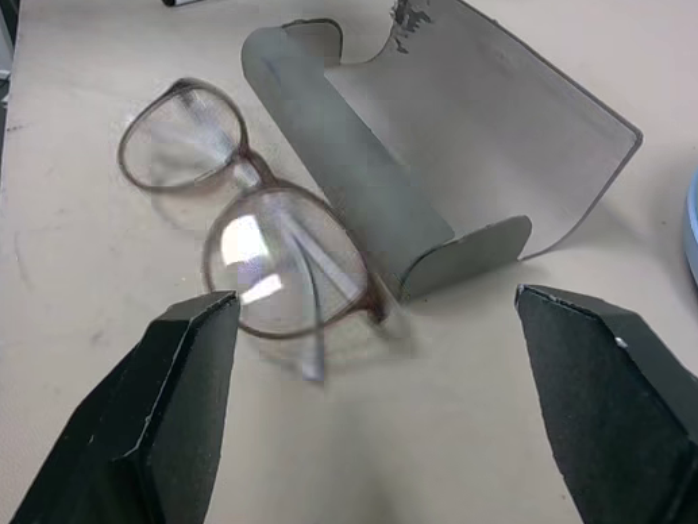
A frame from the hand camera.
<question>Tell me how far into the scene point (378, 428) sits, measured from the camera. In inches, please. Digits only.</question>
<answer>6.1</answer>
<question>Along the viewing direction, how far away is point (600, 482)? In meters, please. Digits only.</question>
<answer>0.075</answer>
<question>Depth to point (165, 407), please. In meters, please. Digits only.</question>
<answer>0.065</answer>
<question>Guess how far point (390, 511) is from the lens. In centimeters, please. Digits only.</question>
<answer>14.0</answer>
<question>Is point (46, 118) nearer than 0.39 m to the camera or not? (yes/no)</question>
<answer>Yes.</answer>
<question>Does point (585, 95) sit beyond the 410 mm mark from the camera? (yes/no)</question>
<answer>No.</answer>
